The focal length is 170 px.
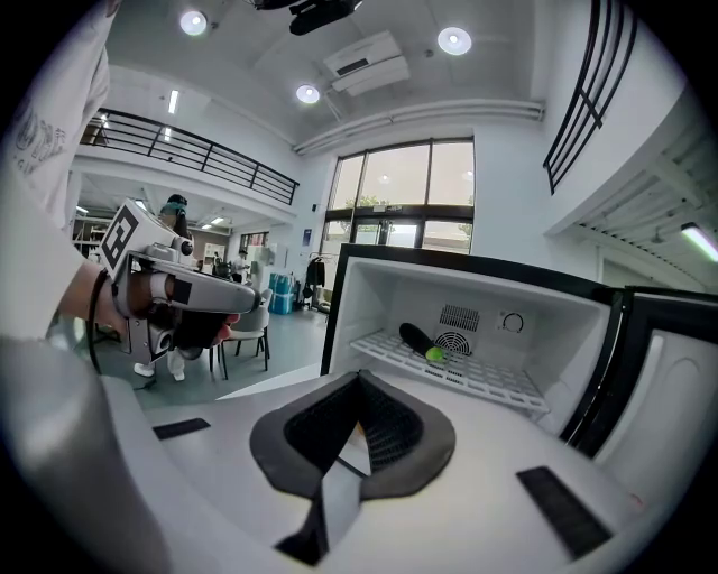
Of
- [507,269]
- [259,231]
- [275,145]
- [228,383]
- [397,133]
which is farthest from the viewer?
[259,231]

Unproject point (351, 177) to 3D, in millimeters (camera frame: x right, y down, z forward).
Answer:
(-214, -2832, 3973)

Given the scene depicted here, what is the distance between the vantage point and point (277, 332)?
2625 mm

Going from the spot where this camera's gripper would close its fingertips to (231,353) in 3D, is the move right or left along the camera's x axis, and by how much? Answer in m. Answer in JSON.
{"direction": "left", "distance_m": 1.512}

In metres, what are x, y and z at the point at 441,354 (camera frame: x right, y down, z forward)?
(0.133, 0.112, 0.250)

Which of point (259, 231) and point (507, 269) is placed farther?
point (259, 231)

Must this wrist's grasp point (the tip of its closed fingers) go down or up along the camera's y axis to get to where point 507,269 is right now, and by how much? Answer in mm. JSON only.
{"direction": "up", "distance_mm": 72}

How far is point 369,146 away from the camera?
3.605 metres

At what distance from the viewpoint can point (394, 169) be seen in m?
3.387

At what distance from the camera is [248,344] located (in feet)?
6.493

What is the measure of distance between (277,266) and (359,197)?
2951mm

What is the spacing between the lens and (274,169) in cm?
375.6

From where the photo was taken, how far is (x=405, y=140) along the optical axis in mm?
3181

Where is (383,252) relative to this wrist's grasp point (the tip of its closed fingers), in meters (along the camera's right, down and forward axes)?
(0.041, -0.102, 0.136)

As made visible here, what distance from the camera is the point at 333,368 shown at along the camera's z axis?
29.0 centimetres

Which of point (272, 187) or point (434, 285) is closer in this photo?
point (434, 285)

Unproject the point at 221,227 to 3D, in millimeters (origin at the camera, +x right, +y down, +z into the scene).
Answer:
(-4854, -2081, 4799)

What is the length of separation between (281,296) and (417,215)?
10.911 feet

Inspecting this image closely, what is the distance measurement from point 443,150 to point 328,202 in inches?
120.51

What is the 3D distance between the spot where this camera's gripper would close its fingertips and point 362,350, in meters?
0.203

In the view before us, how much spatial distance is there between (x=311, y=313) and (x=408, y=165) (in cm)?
420.3

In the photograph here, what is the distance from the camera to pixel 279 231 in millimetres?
4815

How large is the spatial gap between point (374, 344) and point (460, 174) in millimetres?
3853

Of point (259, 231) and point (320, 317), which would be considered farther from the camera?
point (259, 231)

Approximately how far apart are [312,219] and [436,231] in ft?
9.941

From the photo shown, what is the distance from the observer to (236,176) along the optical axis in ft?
9.953

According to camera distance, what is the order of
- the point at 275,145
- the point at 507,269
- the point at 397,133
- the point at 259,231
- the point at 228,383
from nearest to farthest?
the point at 507,269 → the point at 228,383 → the point at 397,133 → the point at 275,145 → the point at 259,231
